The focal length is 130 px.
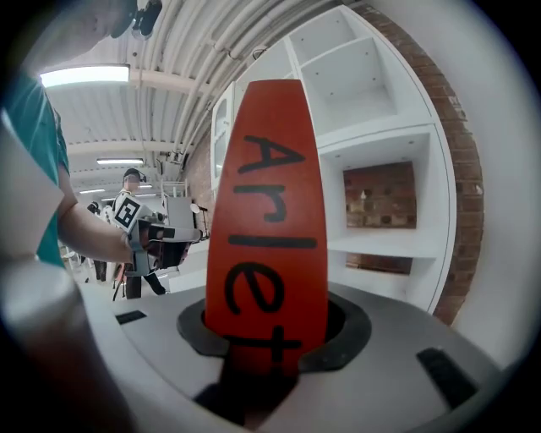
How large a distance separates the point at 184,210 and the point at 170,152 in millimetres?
1778

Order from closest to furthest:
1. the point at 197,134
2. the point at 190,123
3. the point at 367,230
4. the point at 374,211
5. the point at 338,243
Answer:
1. the point at 338,243
2. the point at 367,230
3. the point at 374,211
4. the point at 190,123
5. the point at 197,134

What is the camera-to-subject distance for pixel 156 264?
0.211 meters

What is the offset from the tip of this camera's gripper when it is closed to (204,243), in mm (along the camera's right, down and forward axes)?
(-876, 301, 1431)

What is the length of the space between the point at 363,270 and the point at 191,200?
3.001 m

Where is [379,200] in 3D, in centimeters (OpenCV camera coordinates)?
(43.6, -6.2, 42.9)

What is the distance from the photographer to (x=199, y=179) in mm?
2111

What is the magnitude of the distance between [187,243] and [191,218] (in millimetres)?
2654

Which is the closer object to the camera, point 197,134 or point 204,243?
point 204,243

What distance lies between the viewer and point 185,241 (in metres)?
0.226

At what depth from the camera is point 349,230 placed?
0.445 metres

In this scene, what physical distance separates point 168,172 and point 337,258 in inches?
205.40

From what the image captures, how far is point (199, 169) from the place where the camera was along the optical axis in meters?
2.132

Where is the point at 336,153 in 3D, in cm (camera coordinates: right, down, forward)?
(15.9, -15.5, 27.9)

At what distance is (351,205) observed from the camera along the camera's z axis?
20.25 inches

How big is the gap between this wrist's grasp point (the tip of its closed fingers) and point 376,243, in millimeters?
293

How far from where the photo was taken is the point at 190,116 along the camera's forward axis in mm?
1495

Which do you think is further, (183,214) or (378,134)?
(183,214)

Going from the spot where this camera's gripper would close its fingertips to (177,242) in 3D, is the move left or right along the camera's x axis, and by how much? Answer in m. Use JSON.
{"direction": "left", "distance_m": 0.198}

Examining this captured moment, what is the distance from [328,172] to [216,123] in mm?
821

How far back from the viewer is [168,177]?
3.791m

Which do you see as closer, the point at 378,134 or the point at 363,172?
the point at 378,134

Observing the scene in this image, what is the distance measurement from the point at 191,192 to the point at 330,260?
10.471 feet

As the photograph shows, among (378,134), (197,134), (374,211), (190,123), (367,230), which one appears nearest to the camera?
(378,134)

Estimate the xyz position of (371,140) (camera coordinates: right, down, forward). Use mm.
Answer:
(202, -154, 200)

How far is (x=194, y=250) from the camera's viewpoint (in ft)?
3.924

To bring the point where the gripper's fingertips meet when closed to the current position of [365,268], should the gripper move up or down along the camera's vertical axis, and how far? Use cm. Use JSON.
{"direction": "down", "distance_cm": 18.3}
